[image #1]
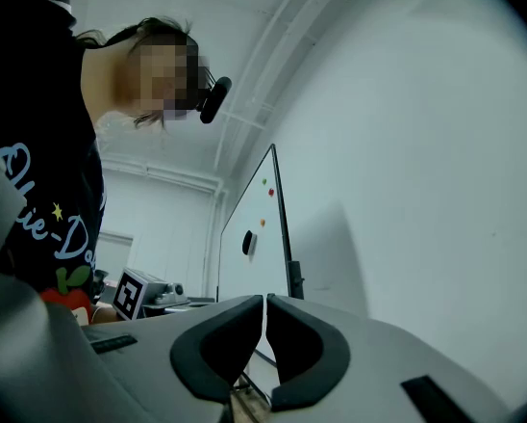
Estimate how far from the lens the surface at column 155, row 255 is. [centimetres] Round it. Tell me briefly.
Roughly 172 cm from the viewpoint.
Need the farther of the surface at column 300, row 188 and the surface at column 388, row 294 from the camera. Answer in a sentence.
I think the surface at column 300, row 188.
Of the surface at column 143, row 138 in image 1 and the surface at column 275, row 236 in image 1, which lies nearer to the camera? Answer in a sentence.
The surface at column 275, row 236 in image 1 is closest.
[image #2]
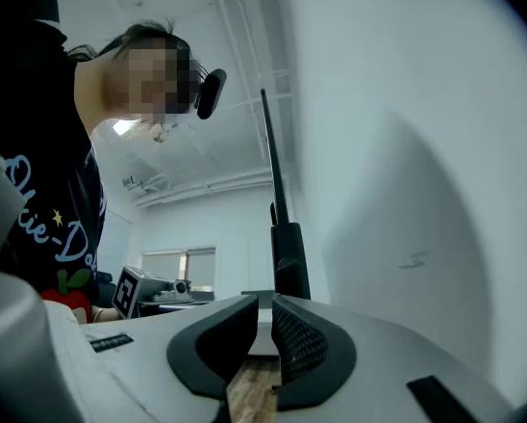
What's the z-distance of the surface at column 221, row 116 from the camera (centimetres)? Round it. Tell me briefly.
Depth: 213 cm.
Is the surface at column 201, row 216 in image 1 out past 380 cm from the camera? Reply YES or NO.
NO.
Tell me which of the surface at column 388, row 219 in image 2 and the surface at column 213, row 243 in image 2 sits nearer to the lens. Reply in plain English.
The surface at column 388, row 219 in image 2, by the look of it.
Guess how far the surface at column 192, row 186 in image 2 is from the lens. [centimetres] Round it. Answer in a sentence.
That's 259 cm.
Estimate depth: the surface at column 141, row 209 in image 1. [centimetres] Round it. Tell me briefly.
Estimated at 193 cm.
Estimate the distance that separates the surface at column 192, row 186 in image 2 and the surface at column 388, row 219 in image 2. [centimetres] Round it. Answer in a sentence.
The distance is about 285 cm.
